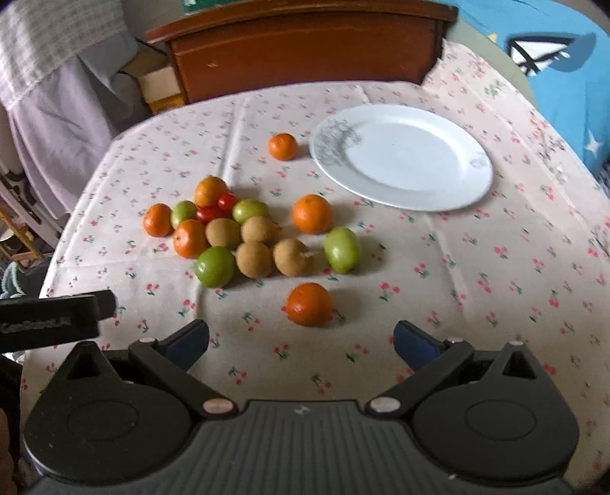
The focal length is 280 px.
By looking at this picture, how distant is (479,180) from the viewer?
23.9 centimetres

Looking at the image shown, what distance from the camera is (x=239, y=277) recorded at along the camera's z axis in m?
0.215

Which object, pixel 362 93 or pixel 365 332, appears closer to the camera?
pixel 365 332

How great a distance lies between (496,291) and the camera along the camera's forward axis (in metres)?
0.181

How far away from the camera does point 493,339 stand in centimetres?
16.0

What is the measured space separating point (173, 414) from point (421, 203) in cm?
23.3

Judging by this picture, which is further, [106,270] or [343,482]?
[106,270]

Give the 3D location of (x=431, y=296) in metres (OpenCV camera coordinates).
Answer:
(0.094, 0.029, 0.188)

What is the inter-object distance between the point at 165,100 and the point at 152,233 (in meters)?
0.464

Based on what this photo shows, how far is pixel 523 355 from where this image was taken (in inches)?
2.55

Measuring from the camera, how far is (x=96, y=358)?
65 millimetres

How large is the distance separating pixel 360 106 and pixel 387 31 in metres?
0.158

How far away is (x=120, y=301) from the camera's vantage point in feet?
0.691

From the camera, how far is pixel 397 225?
9.00 inches

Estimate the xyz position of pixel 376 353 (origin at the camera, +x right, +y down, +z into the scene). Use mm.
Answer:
(48, 62, 169)

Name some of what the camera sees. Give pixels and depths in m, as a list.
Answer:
- bare white plate (404, 155): 0.281 m

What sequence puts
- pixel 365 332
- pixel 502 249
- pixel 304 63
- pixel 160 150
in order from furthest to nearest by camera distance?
pixel 304 63 → pixel 160 150 → pixel 502 249 → pixel 365 332

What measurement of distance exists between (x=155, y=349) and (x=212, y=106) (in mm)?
428
